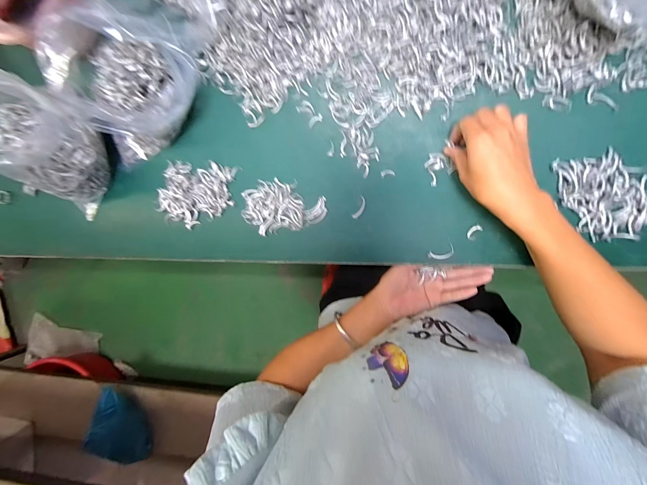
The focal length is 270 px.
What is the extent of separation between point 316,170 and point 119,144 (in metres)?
0.293

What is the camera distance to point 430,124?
35.2 cm

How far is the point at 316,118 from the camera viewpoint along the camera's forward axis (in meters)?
0.371

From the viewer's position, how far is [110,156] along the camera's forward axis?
0.403 metres

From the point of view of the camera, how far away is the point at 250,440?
9.22 inches

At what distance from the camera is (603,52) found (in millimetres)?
319

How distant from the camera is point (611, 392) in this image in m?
0.252

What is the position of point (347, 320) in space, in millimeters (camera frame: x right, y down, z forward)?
(34, 111, 388)

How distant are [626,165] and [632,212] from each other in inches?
2.16

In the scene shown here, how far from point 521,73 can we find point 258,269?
1.025 metres

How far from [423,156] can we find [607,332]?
26.4 cm

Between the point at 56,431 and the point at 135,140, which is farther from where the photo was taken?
the point at 56,431

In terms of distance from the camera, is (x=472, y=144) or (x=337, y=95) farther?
(x=337, y=95)

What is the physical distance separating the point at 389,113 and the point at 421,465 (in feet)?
1.194

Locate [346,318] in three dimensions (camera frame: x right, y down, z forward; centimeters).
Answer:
(3.3, 10.9, 39.2)

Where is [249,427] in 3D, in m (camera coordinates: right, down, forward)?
(-0.065, 0.164, 0.242)

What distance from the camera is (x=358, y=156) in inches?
14.38

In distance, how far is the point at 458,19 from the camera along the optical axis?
1.115 feet

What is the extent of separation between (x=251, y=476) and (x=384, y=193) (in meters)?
0.321

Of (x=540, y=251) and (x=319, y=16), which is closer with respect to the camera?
(x=540, y=251)

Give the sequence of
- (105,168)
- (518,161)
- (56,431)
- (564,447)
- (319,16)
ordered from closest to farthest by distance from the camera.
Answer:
1. (564,447)
2. (518,161)
3. (319,16)
4. (105,168)
5. (56,431)

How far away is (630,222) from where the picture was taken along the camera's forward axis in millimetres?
321

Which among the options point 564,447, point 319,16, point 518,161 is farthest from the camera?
point 319,16
